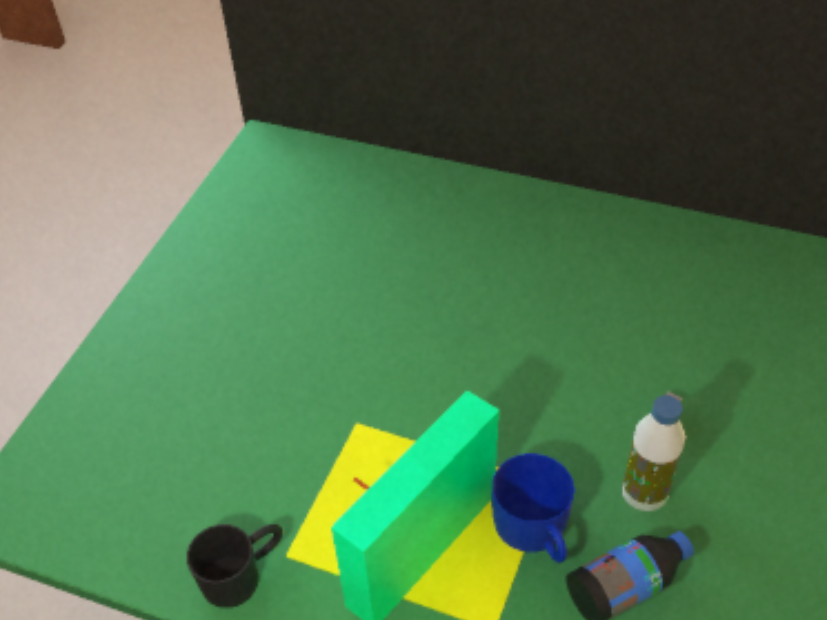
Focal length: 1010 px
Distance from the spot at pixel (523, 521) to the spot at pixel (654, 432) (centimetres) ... 16.9
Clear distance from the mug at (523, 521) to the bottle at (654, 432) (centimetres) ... 7.3
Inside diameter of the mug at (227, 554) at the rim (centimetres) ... 6.6
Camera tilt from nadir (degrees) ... 43
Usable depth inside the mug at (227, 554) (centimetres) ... 6.2
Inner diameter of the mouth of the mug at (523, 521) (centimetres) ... 8.8
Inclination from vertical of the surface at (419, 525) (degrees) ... 0
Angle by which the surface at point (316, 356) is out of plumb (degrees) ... 90
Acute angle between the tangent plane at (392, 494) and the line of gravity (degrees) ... 90
